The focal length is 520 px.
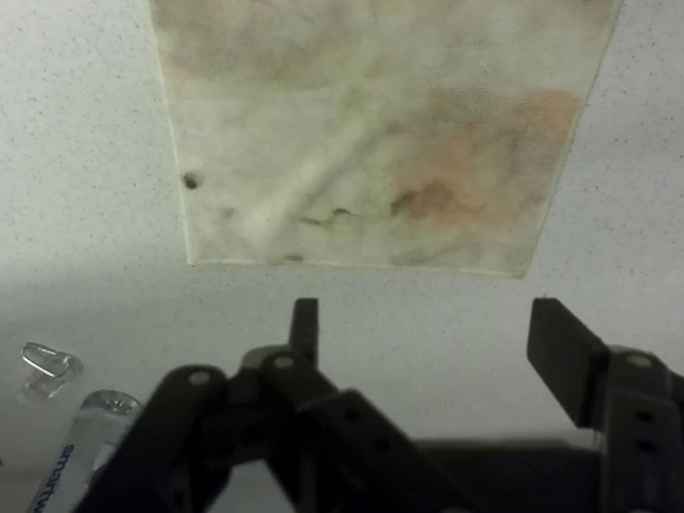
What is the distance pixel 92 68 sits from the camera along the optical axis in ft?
1.174

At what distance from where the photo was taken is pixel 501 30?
32.8 cm

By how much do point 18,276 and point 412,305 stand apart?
37.5cm

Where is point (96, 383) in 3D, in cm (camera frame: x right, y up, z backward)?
(-28.4, -14.7, -59.5)

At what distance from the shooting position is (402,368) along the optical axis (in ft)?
1.806

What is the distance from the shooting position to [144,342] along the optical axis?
1.788ft

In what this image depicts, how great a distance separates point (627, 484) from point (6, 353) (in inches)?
25.33

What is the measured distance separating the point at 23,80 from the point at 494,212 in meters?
0.362

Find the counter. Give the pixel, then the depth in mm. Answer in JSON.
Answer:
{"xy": [30, 164], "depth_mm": 408}

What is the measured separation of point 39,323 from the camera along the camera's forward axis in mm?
531

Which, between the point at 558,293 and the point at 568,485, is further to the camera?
the point at 558,293

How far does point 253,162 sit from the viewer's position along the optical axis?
40.1 centimetres

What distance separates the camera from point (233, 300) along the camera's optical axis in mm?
500

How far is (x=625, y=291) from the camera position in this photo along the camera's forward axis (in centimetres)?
46.3

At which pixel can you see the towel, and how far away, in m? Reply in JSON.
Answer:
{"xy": [372, 135], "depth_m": 0.379}

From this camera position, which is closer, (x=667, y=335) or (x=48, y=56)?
(x=48, y=56)

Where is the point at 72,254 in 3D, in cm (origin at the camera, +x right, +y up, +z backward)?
(-24.6, 0.2, -46.8)

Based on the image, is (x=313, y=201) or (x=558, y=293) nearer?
(x=313, y=201)

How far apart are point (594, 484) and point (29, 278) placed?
1.724ft
